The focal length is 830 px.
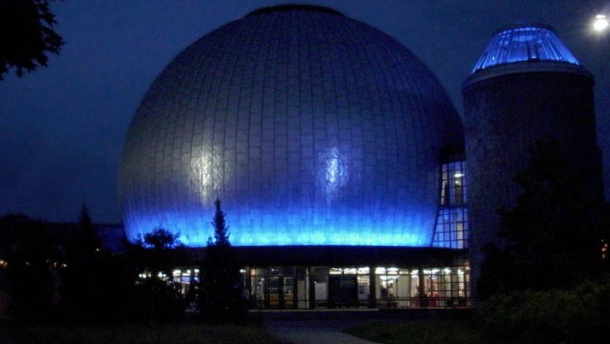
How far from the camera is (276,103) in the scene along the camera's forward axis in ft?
170

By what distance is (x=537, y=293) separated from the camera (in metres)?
24.0

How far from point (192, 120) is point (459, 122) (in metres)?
19.2

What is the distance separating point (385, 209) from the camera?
51892 millimetres

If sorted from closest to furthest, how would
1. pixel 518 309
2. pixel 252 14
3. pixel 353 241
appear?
1. pixel 518 309
2. pixel 353 241
3. pixel 252 14

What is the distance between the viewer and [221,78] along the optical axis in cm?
5419

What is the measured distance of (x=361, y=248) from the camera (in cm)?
5065

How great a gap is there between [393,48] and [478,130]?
54.4ft

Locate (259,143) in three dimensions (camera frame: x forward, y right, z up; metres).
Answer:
(51.22, -2.81, 1.75)

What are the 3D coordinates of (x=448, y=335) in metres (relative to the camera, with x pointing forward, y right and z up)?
(25.04, 4.36, -4.98)

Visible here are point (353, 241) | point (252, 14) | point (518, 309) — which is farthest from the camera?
point (252, 14)

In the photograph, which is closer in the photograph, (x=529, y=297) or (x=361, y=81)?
(x=529, y=297)

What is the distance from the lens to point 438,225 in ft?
180

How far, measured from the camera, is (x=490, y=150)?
4293cm

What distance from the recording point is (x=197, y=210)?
52421 millimetres

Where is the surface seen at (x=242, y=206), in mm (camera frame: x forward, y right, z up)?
(51211, -3864, -2170)

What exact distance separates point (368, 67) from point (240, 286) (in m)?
24.9

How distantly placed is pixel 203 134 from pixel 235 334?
97.0 ft

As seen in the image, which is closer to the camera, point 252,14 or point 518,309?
point 518,309

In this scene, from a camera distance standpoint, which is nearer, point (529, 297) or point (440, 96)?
point (529, 297)

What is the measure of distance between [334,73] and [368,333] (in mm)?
28449

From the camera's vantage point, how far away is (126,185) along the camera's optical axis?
5863cm

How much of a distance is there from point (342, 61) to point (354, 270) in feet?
44.9
